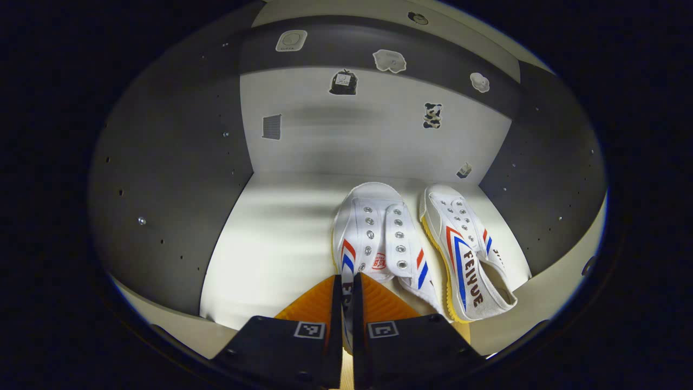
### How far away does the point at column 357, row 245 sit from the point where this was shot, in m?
~0.151 metres

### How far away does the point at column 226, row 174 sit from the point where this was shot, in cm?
~18.9 centimetres

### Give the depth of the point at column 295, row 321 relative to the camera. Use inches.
~2.5 inches

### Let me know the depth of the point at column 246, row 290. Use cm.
~12.0 centimetres

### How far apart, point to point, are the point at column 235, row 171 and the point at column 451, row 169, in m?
~0.388 metres

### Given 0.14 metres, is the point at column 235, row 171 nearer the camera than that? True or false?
false

